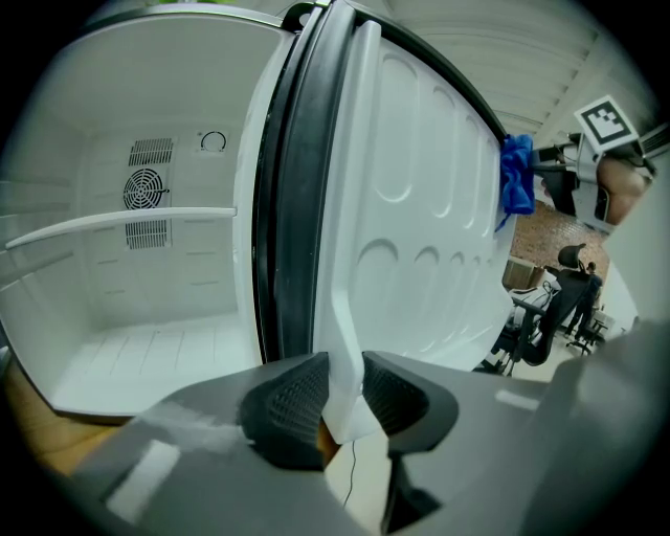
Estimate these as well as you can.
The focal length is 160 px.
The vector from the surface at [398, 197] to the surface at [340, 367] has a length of 13 cm.
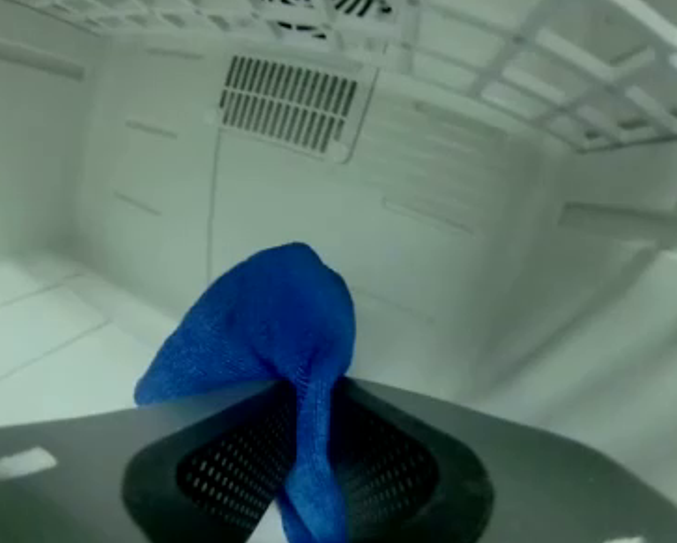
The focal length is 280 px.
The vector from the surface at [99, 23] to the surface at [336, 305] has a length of 25 cm.
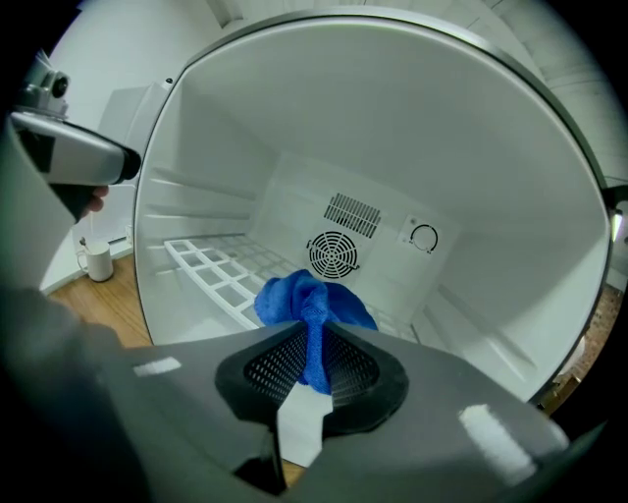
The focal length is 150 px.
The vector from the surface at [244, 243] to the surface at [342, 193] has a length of 19 cm.
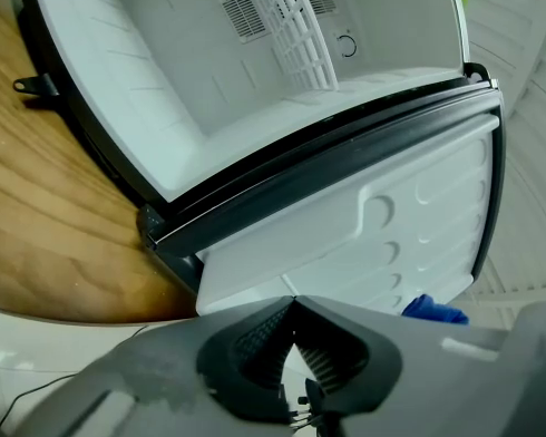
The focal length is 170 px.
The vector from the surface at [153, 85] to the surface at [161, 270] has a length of 26 cm.
